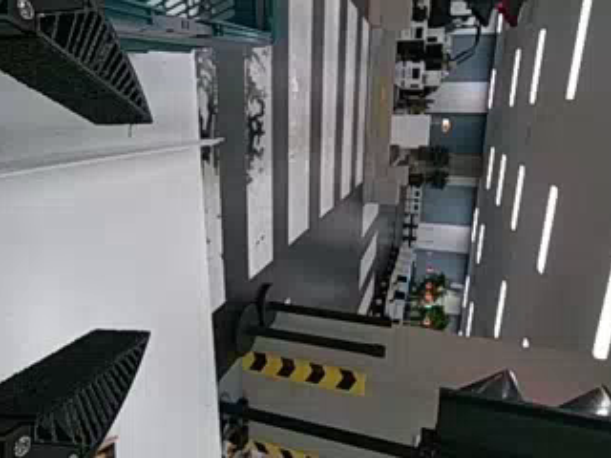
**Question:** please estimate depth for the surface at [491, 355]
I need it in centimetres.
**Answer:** 272cm

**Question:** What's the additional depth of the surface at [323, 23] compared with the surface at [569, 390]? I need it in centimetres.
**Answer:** 125cm

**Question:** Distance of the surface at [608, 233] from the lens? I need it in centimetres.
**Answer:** 392cm

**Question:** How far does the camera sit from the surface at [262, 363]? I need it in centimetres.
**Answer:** 261cm

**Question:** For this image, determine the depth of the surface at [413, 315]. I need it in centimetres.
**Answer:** 1024cm

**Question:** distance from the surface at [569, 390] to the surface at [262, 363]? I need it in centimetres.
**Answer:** 180cm

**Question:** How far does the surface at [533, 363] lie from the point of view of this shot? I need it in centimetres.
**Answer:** 265cm

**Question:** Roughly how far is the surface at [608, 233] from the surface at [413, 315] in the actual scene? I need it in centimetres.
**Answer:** 666cm

